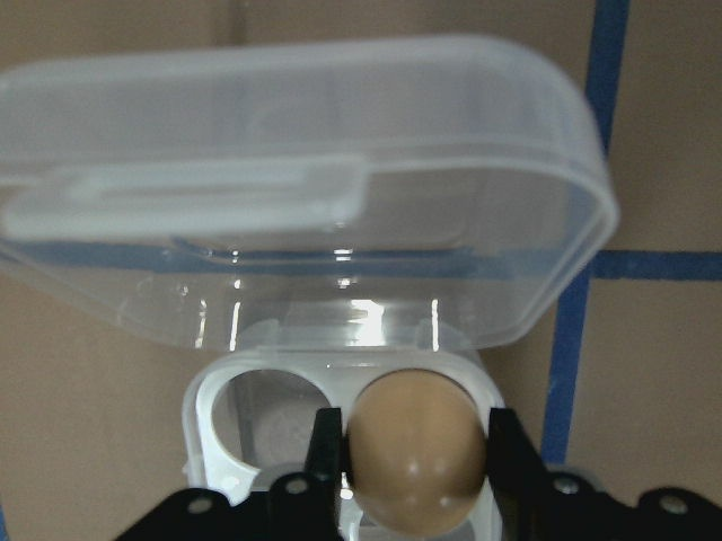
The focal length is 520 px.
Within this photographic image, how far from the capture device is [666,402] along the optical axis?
0.632 ft

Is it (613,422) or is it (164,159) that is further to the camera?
(613,422)

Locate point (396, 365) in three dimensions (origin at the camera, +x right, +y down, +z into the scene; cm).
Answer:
(0.9, 2.8, 15.5)

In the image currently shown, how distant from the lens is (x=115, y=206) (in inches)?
6.97

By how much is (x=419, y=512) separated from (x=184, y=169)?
0.124 m

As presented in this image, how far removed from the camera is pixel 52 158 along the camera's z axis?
175 mm

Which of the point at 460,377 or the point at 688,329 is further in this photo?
the point at 688,329

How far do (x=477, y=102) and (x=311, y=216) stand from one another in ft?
0.208

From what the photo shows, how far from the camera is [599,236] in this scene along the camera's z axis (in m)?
0.175

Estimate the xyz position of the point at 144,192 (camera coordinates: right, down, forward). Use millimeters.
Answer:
(-74, -26, 174)

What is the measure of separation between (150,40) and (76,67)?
0.027 metres

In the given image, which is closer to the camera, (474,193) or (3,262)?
(474,193)

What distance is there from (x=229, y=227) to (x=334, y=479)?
0.091 metres

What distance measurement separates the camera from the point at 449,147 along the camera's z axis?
16.3cm

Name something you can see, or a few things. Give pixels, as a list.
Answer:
- clear egg tray (339,395)

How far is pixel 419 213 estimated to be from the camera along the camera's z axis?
171mm

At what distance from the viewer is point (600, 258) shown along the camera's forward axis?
0.587 feet

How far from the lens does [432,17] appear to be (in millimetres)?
160
